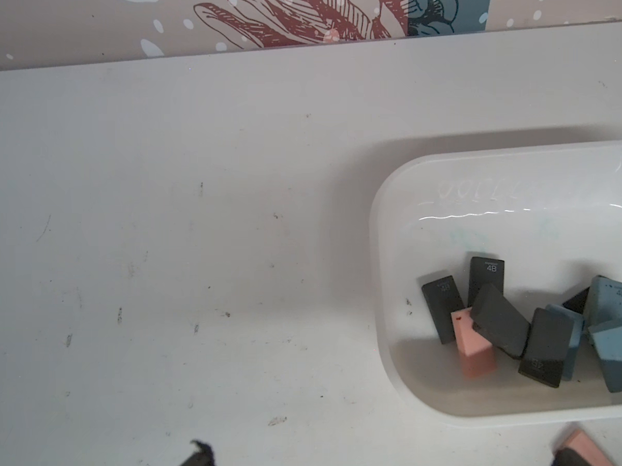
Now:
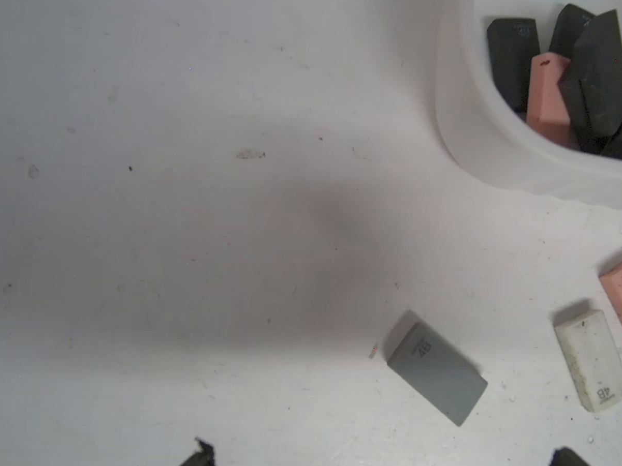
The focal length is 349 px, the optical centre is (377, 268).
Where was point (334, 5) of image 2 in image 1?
[318, 301]
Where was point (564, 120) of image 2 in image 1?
[487, 346]
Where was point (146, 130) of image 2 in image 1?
[211, 421]
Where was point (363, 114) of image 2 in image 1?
[348, 370]
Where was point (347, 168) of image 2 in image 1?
[342, 413]
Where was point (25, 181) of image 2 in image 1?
out of view
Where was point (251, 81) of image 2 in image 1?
[272, 368]
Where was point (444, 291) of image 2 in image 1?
out of view
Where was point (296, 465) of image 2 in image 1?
out of view
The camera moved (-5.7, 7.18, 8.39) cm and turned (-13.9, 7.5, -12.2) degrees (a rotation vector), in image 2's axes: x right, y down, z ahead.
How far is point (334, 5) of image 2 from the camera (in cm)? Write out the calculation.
In image 1: (318, 301)
Lens distortion: small, but non-square pixels can throw off triangulation
Depth ≈ 18.0 cm
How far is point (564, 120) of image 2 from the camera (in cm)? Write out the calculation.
In image 1: (487, 346)
Lens distortion: small, but non-square pixels can throw off triangulation
Depth ≈ 17.5 cm
